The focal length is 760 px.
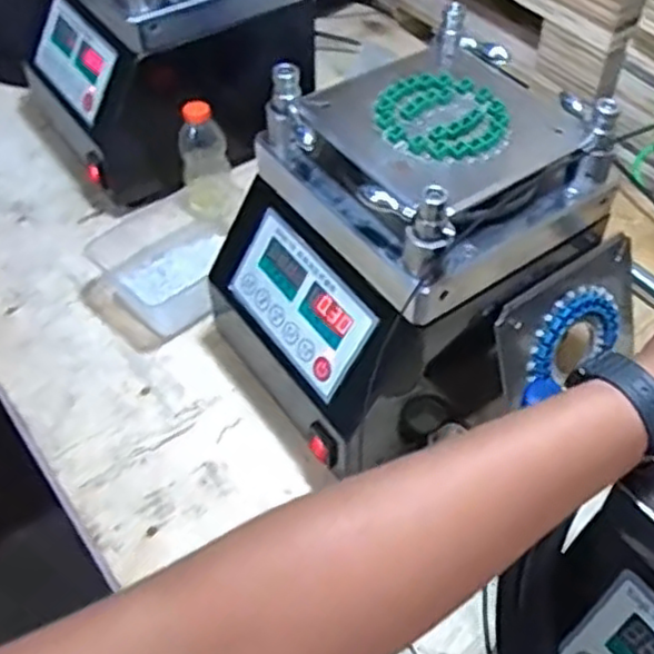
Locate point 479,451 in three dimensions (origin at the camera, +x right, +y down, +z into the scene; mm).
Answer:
(67, 54, 333)

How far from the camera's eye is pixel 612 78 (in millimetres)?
1040

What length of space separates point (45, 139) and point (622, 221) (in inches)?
29.44

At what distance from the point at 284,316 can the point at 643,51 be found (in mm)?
662

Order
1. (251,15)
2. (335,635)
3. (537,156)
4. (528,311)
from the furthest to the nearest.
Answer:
(251,15)
(528,311)
(537,156)
(335,635)

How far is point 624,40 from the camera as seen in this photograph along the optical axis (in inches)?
40.00

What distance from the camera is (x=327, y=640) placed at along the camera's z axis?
1.013ft

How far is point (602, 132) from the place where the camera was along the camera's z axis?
1.871 feet

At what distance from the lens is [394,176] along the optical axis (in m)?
0.551

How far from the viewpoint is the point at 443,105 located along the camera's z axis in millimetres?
598

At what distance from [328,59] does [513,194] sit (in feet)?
1.772

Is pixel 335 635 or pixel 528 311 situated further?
pixel 528 311

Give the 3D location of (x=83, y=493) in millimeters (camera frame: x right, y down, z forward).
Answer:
(-213, 146, 701)

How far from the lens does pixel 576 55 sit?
1080 mm

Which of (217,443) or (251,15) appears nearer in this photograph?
(217,443)

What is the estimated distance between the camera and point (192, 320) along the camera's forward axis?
808 millimetres

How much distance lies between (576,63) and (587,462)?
910mm

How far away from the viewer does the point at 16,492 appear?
138.5 centimetres

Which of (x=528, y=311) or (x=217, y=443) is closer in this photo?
(x=528, y=311)

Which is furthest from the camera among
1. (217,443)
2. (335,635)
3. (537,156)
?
(217,443)

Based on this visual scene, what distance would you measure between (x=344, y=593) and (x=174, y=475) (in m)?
0.428

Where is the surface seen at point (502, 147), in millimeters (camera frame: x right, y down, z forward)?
(133, -137, 565)

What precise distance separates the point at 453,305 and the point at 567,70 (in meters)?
0.710
